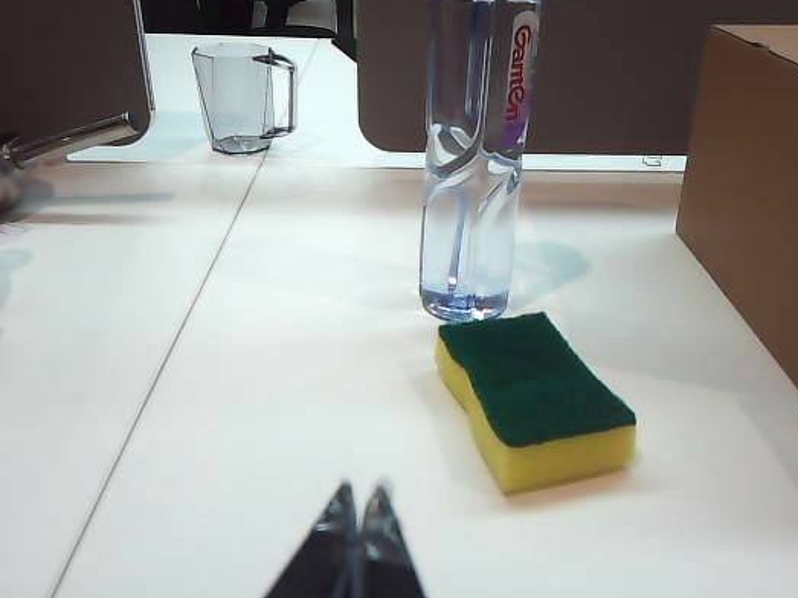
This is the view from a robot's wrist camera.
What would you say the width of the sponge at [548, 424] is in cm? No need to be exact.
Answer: 7
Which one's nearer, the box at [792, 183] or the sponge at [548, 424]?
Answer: sponge
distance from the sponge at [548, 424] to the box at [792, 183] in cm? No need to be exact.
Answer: 21
